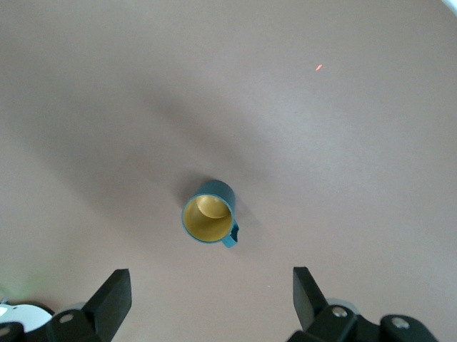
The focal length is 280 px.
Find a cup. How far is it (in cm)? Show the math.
Pixel: (208, 213)
Endpoints: (205, 182), (212, 242)
Span in pixels = √((212 − 205)² + (242 − 182)²) = 60 px
True span ≈ 10.5 cm
Distance from the camera = focal length × true span ÷ span in pixels = 280 × 10.5 ÷ 60 = 49.0 cm
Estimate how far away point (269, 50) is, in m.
0.453
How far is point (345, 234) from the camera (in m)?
0.504
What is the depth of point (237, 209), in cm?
51.4
